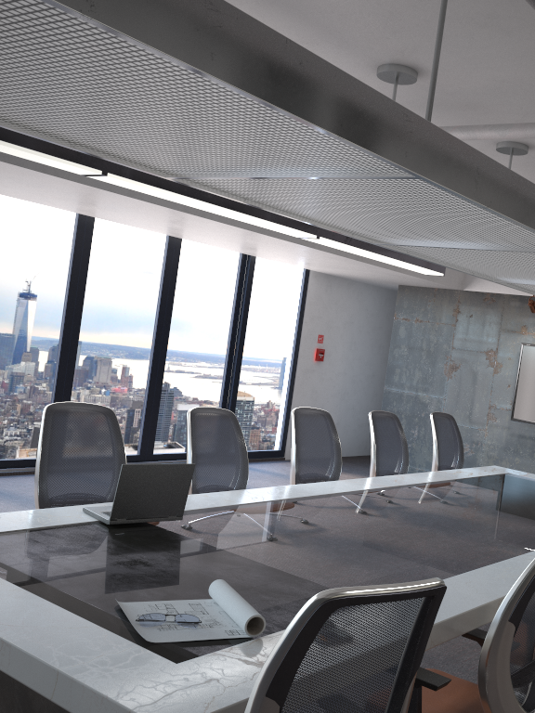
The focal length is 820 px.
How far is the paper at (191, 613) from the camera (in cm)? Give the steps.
Opposite edges: (126, 616), (254, 608)
True size ≈ 40.5 cm
Size in pixels = sqrt((254 - 126)^2 + (616 - 608)^2) = 128 px
Depth = focal length * true size / size in pixels = 820 * 40.5 / 128 = 259.5 cm
